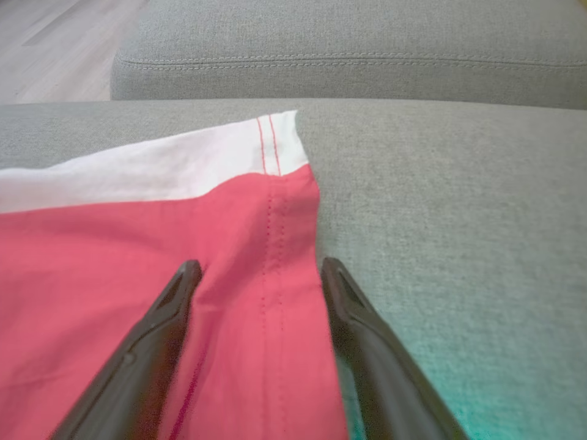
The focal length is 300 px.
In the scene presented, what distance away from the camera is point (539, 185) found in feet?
0.442

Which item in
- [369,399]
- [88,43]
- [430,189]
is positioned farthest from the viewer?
[88,43]

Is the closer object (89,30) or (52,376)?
(52,376)

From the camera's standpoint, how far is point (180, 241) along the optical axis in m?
0.106

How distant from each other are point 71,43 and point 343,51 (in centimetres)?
139.8

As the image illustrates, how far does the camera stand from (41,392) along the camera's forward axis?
6.9 centimetres

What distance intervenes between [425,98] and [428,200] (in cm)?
21.9

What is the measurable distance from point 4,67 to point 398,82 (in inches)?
59.98

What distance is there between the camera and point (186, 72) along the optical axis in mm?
309

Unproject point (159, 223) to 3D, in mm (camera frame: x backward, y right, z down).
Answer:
(-108, -50, 1)

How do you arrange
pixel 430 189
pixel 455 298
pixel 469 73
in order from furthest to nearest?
1. pixel 469 73
2. pixel 430 189
3. pixel 455 298

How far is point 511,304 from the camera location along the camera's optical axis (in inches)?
3.81

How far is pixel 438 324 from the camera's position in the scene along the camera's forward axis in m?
0.091

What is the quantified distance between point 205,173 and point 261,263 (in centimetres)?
4.9

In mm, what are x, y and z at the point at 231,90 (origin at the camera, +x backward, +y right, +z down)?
(-311, -63, -131)

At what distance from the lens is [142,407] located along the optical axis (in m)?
0.056

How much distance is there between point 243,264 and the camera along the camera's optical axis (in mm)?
94

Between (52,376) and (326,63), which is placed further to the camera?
(326,63)

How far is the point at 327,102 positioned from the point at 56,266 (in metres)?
0.163

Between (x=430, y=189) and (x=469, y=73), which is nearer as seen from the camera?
(x=430, y=189)

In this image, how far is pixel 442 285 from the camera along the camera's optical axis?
0.100m

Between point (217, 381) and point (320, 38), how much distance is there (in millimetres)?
319

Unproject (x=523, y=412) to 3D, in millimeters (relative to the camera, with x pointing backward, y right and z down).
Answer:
(-77, 58, 49)
